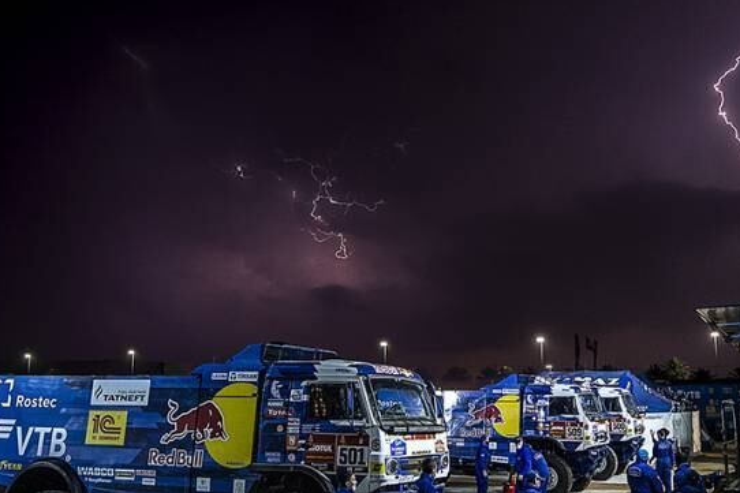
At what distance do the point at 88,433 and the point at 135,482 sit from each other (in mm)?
1065

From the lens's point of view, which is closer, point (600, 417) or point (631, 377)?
point (600, 417)

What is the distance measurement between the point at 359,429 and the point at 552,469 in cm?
1130

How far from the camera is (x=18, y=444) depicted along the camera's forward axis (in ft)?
38.0

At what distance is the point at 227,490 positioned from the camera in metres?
10.00

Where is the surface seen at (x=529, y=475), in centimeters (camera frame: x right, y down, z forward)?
(170, 245, 852)

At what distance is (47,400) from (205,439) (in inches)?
106

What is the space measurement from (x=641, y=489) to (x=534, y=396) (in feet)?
32.9

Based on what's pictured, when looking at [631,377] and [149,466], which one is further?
[631,377]

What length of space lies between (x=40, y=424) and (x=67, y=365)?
61289 millimetres

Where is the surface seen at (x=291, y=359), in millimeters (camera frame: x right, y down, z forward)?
(-1022, 1513, 10954)

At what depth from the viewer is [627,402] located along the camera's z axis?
72.2 ft

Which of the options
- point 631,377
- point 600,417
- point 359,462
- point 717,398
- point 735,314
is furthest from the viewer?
point 717,398

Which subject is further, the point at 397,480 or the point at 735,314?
the point at 735,314

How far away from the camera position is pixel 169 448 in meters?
10.5

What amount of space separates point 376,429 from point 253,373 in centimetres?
175

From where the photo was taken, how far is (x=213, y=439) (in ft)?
33.5

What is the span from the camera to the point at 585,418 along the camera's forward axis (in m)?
20.1

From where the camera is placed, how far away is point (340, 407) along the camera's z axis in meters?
9.87

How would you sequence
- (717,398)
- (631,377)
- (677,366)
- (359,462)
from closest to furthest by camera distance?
(359,462) < (631,377) < (717,398) < (677,366)

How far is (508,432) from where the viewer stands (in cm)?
2051

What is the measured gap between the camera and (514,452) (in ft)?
61.7

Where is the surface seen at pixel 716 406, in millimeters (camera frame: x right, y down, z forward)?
(17166, 7944, 38965)
